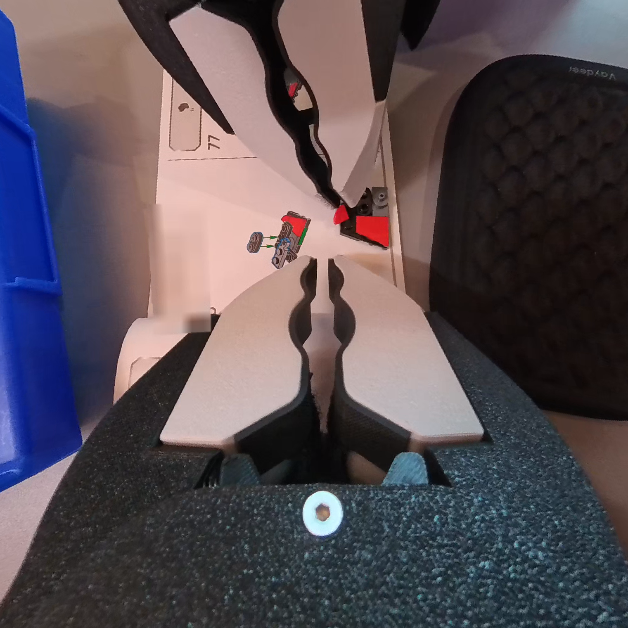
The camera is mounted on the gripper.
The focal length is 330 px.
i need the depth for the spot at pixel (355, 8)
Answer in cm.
Approximately 8.5 cm.
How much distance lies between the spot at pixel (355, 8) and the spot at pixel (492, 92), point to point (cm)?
Roughly 11.2 cm in a straight line.
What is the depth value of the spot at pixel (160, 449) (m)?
It's roughly 0.066 m from the lens.
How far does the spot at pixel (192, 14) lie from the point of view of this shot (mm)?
About 96 mm.
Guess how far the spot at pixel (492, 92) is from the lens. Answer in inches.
Close to 6.2 in.
